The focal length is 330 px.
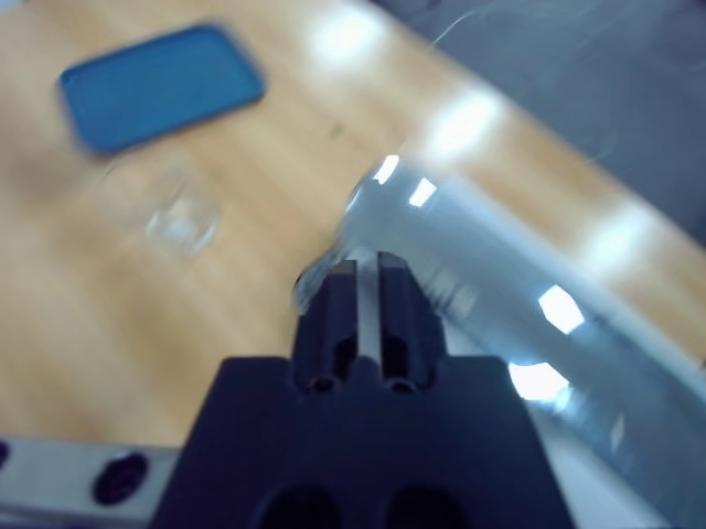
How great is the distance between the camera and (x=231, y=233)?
362 millimetres

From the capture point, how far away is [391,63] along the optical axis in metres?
0.49

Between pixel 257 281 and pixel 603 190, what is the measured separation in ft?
1.50

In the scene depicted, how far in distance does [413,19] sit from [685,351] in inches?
78.51

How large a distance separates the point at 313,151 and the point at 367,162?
70mm

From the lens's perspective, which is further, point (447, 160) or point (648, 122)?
point (648, 122)

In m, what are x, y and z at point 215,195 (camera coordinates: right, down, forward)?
(-0.169, -0.098, 0.378)

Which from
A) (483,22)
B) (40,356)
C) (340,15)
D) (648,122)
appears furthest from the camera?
(483,22)

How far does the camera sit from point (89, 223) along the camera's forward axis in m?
0.35

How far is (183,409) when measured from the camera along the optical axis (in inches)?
11.63

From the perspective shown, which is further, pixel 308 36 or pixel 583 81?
pixel 583 81

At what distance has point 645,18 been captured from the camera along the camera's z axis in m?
1.92

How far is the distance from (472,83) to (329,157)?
25.7cm

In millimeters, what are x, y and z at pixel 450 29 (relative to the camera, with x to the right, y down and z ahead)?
(465, -1319, 1705)

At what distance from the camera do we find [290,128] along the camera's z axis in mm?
425

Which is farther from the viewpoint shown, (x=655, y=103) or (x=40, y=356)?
(x=655, y=103)

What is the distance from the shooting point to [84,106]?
40.6cm

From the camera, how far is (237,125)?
0.42 meters

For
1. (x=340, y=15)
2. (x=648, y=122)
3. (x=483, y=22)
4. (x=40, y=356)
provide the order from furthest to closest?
(x=483, y=22), (x=648, y=122), (x=340, y=15), (x=40, y=356)

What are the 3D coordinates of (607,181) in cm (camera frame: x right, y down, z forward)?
(33.0, -13.3, 43.8)

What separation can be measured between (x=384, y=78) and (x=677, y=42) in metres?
2.62

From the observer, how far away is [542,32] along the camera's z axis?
1.77m

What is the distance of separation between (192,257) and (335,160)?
0.20 meters
